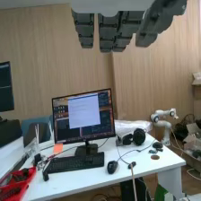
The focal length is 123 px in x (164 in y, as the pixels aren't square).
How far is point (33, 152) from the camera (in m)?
1.108
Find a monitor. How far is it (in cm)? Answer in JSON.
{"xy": [83, 115], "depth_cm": 108.7}
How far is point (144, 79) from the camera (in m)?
2.707
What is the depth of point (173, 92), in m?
2.825
